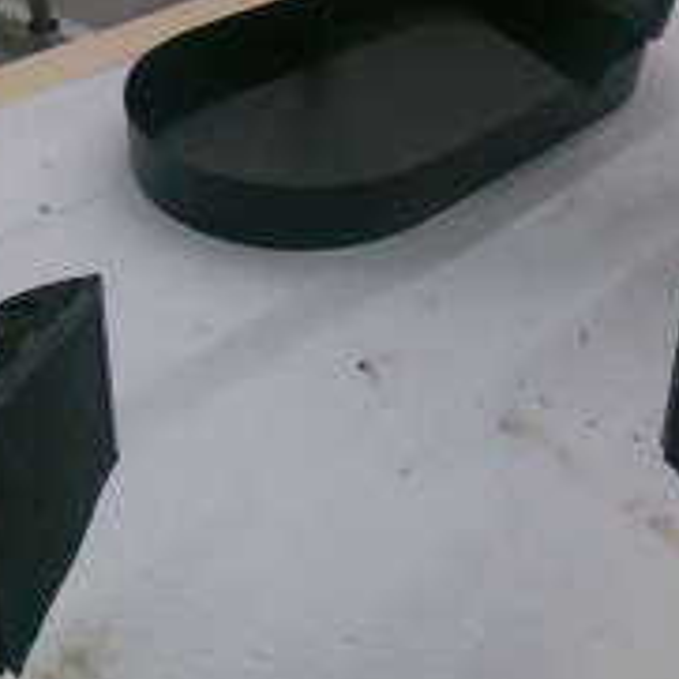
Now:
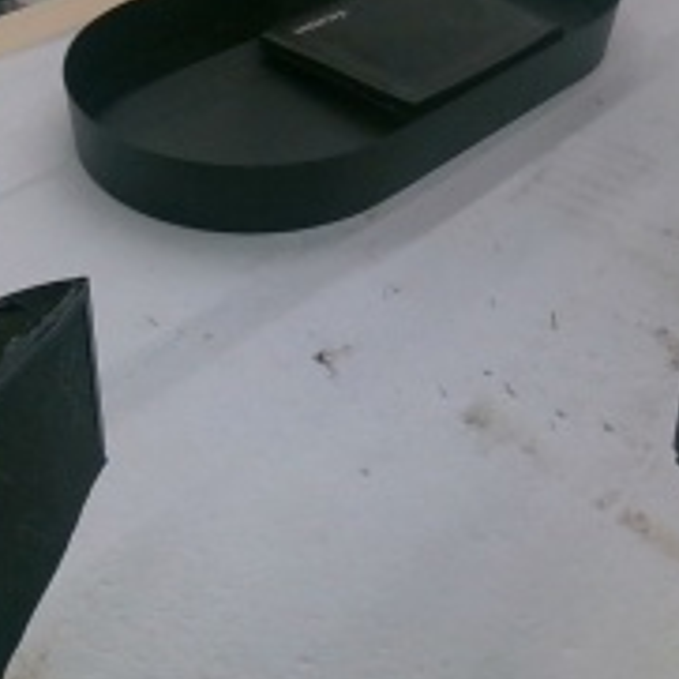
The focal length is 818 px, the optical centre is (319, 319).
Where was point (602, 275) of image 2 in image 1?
[631, 296]
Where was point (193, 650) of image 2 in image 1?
[244, 628]
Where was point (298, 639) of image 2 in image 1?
[342, 621]
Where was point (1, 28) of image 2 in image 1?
[56, 58]
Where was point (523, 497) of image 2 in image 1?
[555, 498]
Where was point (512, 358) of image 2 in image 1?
[544, 370]
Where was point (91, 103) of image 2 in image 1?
[150, 124]
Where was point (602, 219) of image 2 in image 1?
[631, 243]
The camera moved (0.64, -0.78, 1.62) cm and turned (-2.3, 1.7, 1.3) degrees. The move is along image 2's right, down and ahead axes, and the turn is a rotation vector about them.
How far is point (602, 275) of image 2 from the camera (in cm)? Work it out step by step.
Match in image 1: (631, 296)
Lens distortion: small
Corrected for the turn = (631, 296) rotated by (2.3, -1.7, -1.3) degrees = (603, 257)
Parallax in y = 257 − 275 = -18 px
Pixels from centre = 257 − 319 = -62 px
Depth = (focal length × move down − pixels from centre × move ahead) / parallax = (818 × (-0.78) − (-62) × 1.62) / (-18) = (-638.04 − (-100.44)) / (-18) = -537.6 / (-18) = 29.9 cm
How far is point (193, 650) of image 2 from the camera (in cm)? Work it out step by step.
Match in image 1: (244, 628)
Lens distortion: small
Corrected for the turn = (244, 628) rotated by (2.3, -1.7, -1.3) degrees = (227, 594)
Parallax in y = 594 − 650 = -56 px
Pixels from centre = 594 − 319 = 275 px
Depth = (focal length × move down − pixels from centre × move ahead) / parallax = (818 × (-0.78) − 275 × 1.62) / (-56) = (-638.04 − 445.5) / (-56) = -1083.54 / (-56) = 19.3 cm
